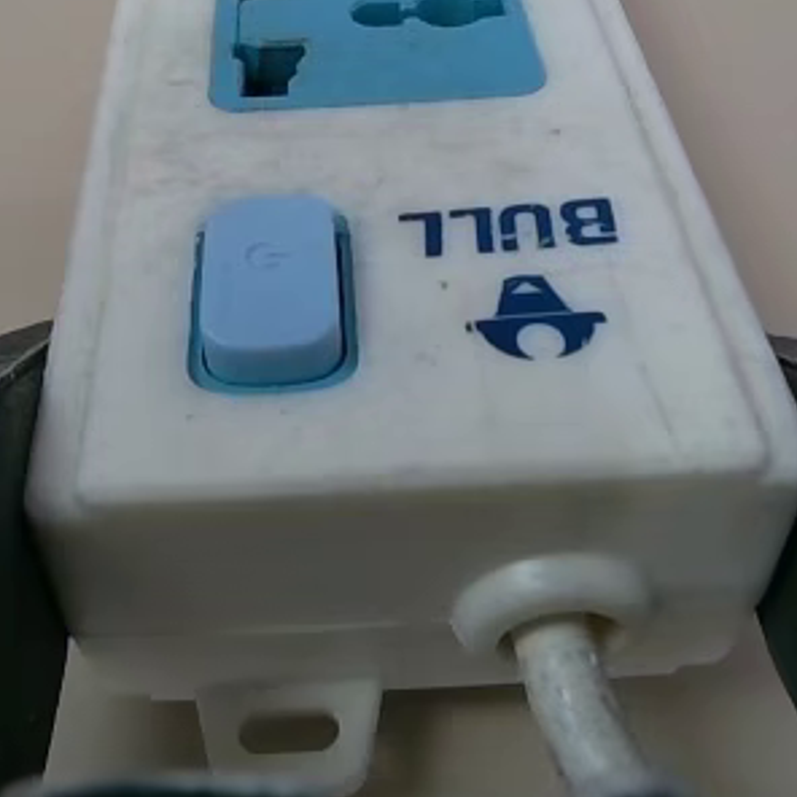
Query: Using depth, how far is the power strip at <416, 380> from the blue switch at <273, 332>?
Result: 0.011 m
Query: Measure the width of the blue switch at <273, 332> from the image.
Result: 0.011 m
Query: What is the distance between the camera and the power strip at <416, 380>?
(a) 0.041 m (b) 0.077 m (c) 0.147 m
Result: b
